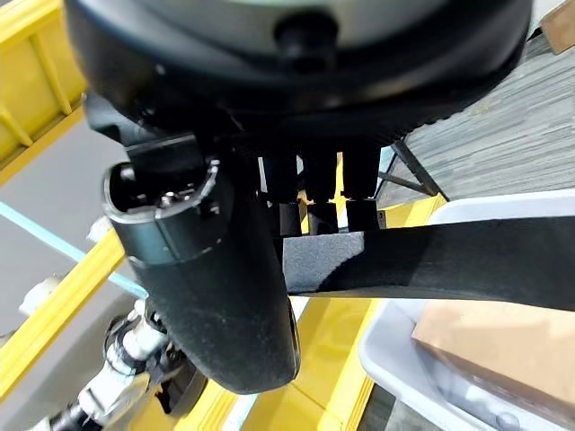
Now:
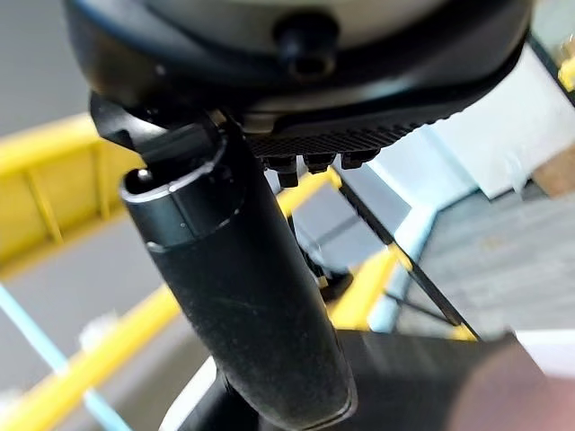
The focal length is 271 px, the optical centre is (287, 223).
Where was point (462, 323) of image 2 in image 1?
[438, 193]
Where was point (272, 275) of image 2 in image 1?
on the gripper
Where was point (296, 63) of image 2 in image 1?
on the gripper
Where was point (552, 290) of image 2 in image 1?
[529, 154]
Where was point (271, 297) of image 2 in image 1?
on the gripper
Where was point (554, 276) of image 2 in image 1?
[536, 139]
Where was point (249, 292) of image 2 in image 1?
on the gripper
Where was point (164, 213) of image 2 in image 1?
moved
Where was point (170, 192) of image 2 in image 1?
moved
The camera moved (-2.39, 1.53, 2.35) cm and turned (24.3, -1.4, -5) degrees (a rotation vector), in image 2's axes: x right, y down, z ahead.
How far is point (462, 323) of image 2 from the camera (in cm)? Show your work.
In image 1: (438, 193)
Lens distortion: small
Without the rotation = (438, 193) rotated by (-24.3, 1.4, 5) degrees = (453, 326)
Shift in x = 453 - 462 = -9 px, too small to triangulate
Depth ≈ 95.6 cm
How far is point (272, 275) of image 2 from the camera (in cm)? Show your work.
In image 1: it moves with the camera, so can't triangulate
Depth ≈ 7.2 cm
